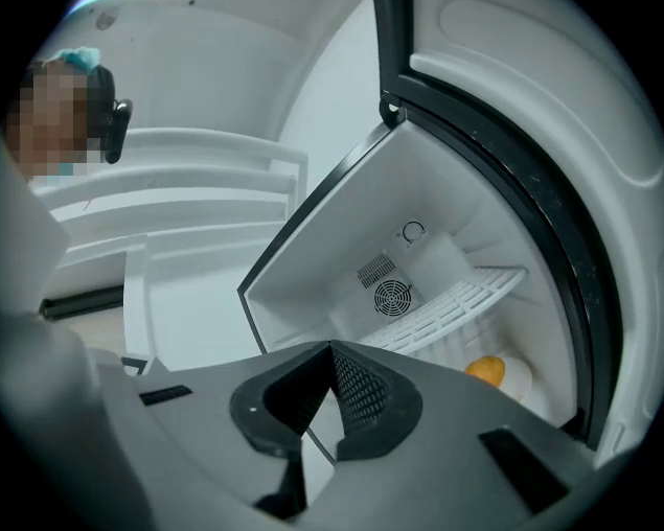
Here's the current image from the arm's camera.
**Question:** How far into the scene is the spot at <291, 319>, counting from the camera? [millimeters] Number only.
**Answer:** 326

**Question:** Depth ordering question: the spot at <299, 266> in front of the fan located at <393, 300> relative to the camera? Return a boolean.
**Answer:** true

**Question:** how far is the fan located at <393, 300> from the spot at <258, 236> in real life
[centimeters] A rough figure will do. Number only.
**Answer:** 97

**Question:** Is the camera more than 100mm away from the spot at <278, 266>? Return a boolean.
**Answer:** true

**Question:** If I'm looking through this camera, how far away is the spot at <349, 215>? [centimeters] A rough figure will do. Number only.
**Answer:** 23

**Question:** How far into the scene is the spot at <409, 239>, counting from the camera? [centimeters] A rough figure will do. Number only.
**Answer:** 32

